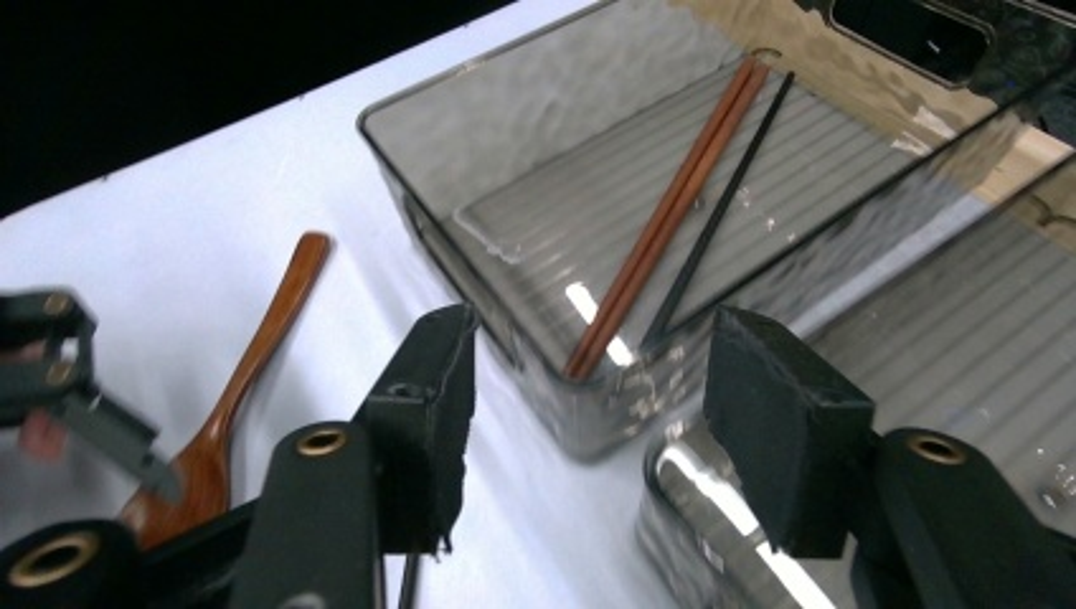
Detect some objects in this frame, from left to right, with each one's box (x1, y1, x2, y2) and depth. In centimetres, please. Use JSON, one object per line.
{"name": "clear plastic container", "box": [358, 0, 1025, 459], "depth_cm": 30.2}
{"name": "brown chopstick", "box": [563, 58, 769, 381], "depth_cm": 25.7}
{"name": "clear plastic container", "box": [637, 160, 1076, 606], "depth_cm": 22.6}
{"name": "black chopstick", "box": [642, 71, 794, 348], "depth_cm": 24.3}
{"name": "black smartphone", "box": [830, 0, 992, 86], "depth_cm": 26.2}

